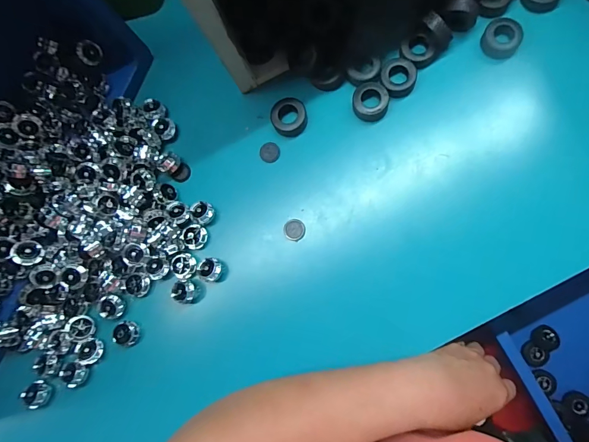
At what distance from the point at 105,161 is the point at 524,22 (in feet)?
1.708

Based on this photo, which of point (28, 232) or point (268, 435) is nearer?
point (268, 435)

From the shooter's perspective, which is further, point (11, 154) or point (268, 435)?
point (11, 154)

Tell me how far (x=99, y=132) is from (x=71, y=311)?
0.644 ft

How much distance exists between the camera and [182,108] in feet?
1.397

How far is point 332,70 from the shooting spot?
383 mm

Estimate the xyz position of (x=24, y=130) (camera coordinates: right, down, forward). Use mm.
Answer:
(-288, -96, 415)

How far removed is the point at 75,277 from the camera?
0.401 m

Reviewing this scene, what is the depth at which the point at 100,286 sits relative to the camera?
40.6cm

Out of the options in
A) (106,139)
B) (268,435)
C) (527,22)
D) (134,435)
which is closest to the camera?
(268,435)

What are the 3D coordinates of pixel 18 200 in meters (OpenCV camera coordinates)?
(-0.293, -0.021, 0.412)

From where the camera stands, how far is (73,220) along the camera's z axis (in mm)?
406

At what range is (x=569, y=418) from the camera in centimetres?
51.7

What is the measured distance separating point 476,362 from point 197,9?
381 mm

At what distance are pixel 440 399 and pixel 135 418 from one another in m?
0.421

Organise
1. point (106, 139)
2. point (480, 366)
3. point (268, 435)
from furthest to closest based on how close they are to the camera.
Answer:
point (106, 139) → point (480, 366) → point (268, 435)

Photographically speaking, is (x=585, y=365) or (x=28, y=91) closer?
(x=28, y=91)

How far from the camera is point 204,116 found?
42.2 centimetres

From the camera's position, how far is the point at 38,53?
0.438 metres

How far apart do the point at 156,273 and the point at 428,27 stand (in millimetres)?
371

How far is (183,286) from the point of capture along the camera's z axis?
0.379 meters

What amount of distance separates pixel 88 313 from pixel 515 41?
1.758 ft

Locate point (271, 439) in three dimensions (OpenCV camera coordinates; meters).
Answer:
(-0.017, 0.173, 0.286)
